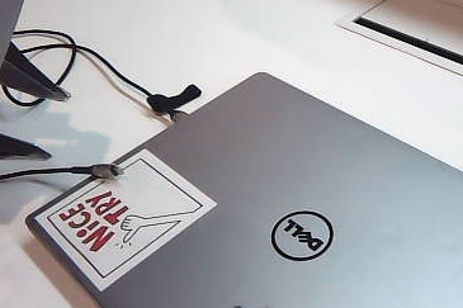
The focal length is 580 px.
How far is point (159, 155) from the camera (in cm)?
44.1
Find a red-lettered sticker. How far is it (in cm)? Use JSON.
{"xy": [124, 213], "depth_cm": 39.7}
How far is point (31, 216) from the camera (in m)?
0.402
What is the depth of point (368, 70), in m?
0.547
